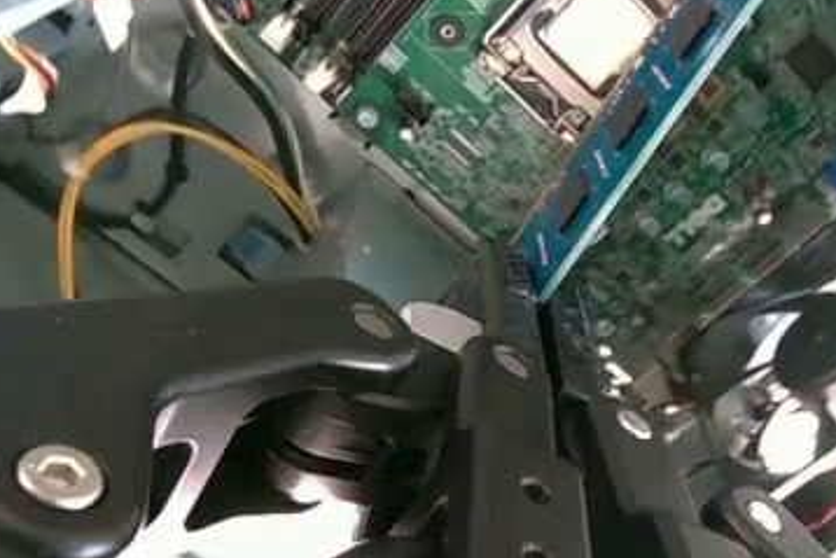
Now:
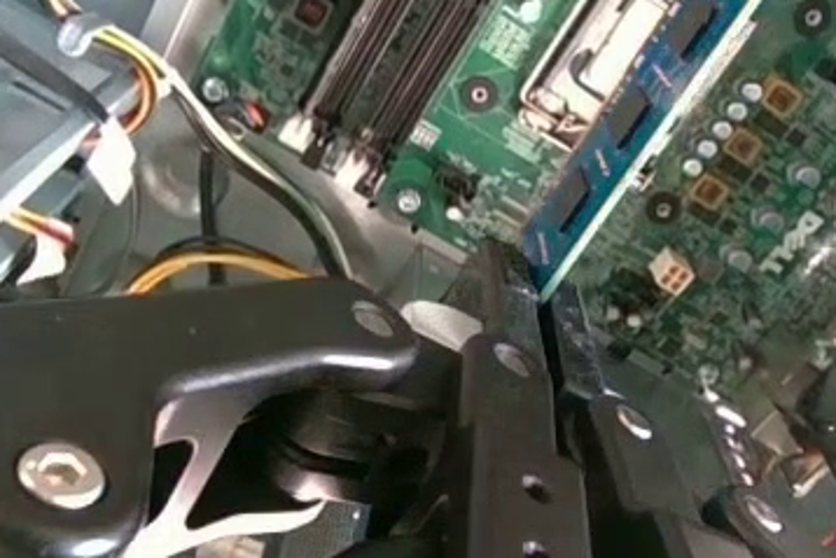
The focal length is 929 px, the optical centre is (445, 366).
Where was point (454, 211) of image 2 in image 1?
[406, 132]
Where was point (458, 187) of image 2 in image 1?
[414, 112]
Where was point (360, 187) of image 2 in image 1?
[326, 94]
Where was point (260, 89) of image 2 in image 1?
out of view
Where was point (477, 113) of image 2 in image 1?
[443, 48]
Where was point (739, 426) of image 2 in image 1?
[624, 378]
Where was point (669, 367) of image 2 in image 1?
hidden
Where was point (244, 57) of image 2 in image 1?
out of view
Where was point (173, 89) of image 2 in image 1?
out of view
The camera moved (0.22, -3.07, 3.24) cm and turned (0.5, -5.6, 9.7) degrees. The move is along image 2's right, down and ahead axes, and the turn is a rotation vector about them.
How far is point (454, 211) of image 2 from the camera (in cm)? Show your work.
Match in image 1: (406, 132)
Lens distortion: small
Without the rotation = (406, 132) rotated by (-0.5, 5.6, -9.7) degrees = (458, 143)
Disparity in y = 143 - 211 = -68 px
Pixels from centre = 143 - 366 = -223 px
Depth = (focal length * move down - pixels from centre * move ahead) / disparity = (929 * (-3.07) - (-223) * 3.24) / (-68) = (-2852.03 - (-722.52)) / (-68) = -2129.51 / (-68) = 31.3 cm
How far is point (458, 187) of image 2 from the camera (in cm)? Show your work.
Match in image 1: (414, 112)
Lens distortion: small
Without the rotation = (414, 112) rotated by (-0.5, 5.6, -9.7) degrees = (463, 122)
Disparity in y = 122 - 187 = -65 px
Pixels from centre = 122 - 366 = -244 px
Depth = (focal length * move down - pixels from centre * move ahead) / disparity = (929 * (-3.07) - (-244) * 3.24) / (-65) = (-2852.03 - (-790.56)) / (-65) = -2061.47 / (-65) = 31.7 cm
